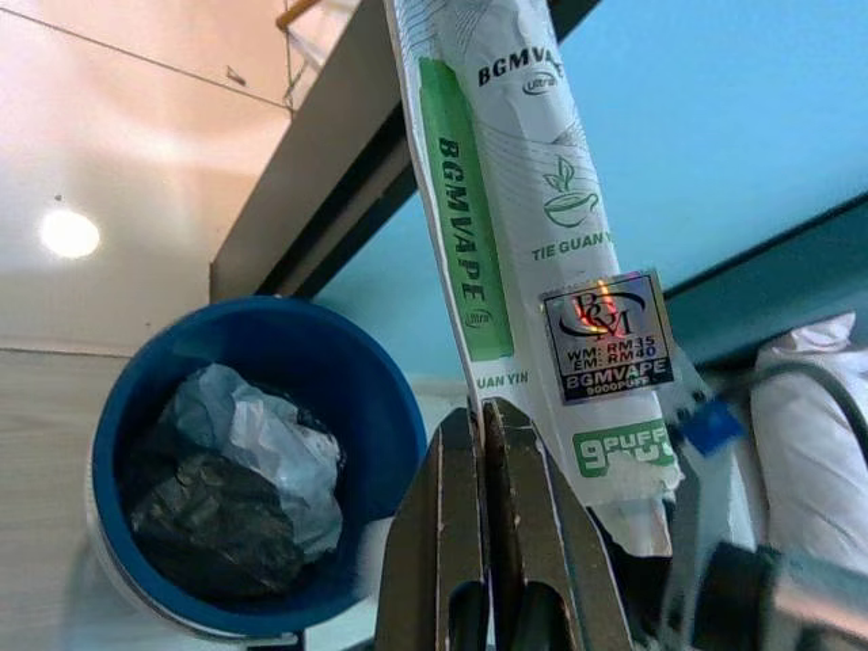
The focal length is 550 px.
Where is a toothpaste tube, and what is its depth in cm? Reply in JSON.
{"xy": [562, 335], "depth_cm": 12.2}
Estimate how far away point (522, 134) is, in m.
0.13
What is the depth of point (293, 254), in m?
0.57
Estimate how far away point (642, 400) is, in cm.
11.6
